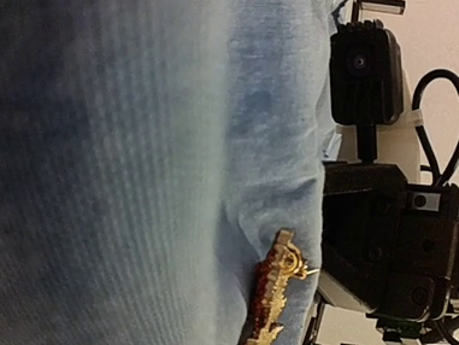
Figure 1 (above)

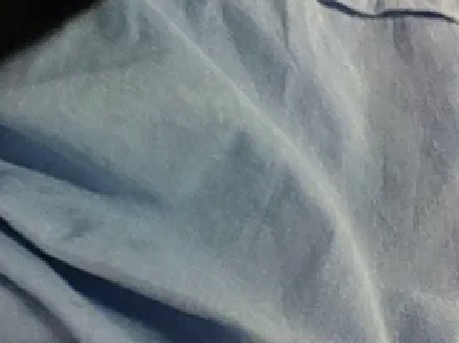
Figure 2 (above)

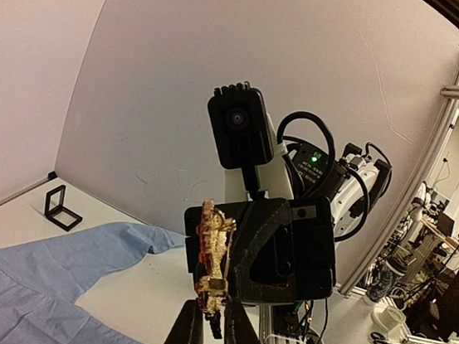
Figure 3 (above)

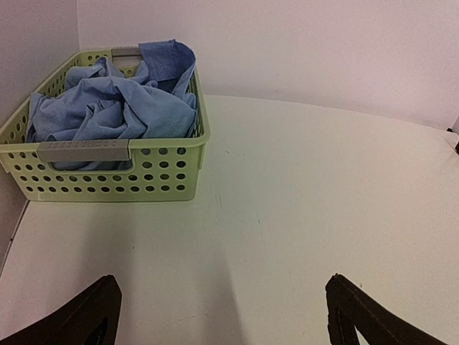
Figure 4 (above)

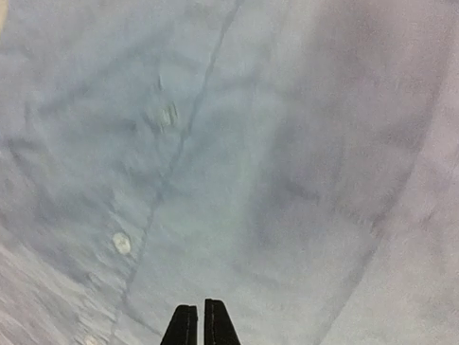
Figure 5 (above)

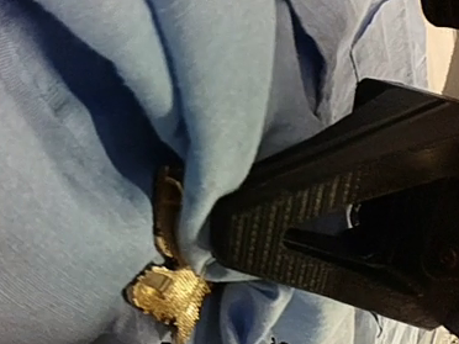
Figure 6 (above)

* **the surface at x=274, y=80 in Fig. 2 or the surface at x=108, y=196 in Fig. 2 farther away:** the surface at x=274, y=80 in Fig. 2
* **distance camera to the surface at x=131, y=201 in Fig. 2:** 11 centimeters
